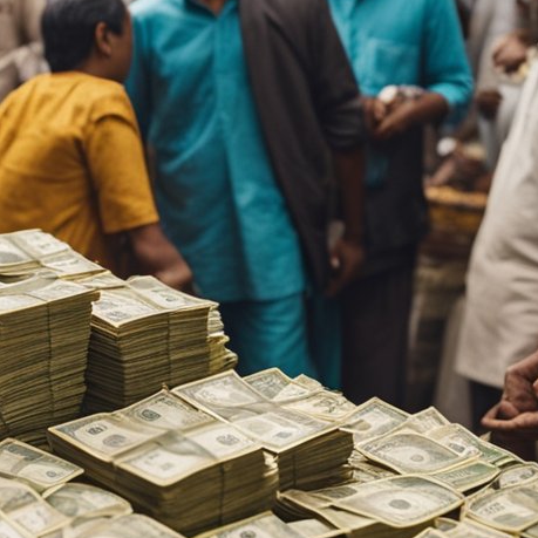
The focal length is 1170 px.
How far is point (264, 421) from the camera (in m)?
2.10
